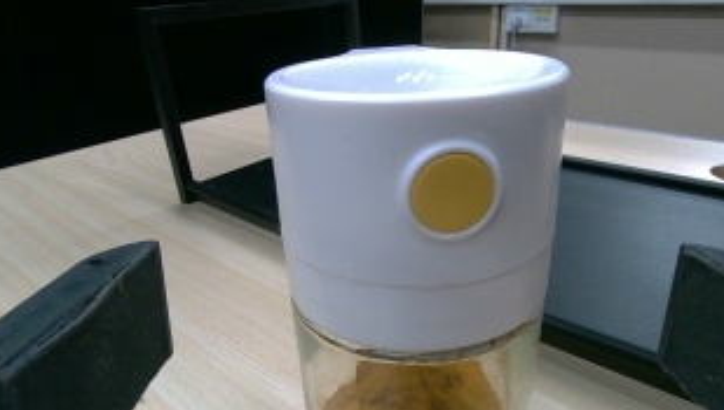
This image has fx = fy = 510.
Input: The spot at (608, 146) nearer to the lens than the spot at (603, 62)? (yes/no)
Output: yes
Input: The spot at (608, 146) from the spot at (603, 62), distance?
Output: approx. 1.26 meters
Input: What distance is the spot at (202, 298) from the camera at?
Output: approx. 0.28 meters
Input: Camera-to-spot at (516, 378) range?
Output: approx. 0.11 meters
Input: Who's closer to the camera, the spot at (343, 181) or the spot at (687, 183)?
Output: the spot at (343, 181)
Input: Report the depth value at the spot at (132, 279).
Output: approx. 0.08 meters
